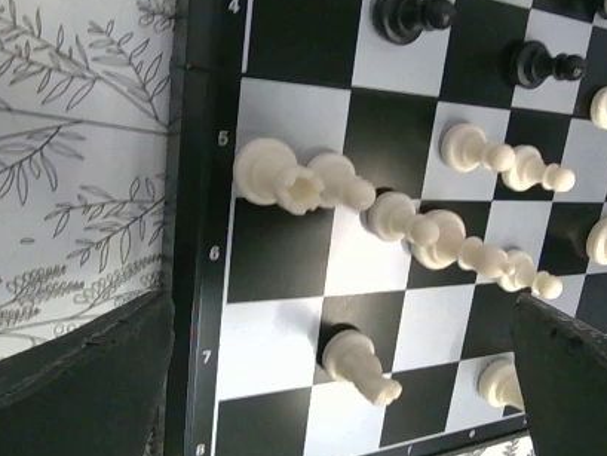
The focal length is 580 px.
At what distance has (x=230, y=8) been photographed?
145 mm

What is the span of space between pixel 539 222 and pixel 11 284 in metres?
0.178

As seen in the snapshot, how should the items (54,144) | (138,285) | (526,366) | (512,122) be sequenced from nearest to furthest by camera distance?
(526,366)
(54,144)
(138,285)
(512,122)

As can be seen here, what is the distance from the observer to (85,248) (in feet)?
0.537

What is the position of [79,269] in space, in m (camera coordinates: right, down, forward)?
(-0.062, 0.012, 0.165)

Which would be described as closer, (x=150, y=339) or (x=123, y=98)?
(x=150, y=339)

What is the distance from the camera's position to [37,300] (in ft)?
0.532

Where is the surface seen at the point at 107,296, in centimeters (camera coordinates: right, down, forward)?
(-5.6, 2.0, 17.0)

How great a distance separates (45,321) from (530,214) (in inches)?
6.55

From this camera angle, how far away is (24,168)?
152 millimetres

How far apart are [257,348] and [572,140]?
13.8 centimetres

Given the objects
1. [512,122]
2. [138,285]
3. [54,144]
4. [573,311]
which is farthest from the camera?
[573,311]

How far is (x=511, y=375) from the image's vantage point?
222 millimetres

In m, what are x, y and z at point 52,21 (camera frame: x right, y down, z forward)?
(-0.061, -0.050, 0.145)

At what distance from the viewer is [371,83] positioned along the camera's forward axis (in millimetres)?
168

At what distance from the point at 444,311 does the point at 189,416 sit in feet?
0.311

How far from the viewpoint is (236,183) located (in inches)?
6.16

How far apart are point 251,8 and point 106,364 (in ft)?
0.302

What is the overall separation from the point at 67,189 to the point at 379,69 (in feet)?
0.302

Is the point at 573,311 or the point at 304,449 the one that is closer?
the point at 304,449

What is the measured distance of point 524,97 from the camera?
0.194 m

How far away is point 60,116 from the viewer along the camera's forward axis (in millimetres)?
152

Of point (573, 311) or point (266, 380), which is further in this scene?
point (573, 311)
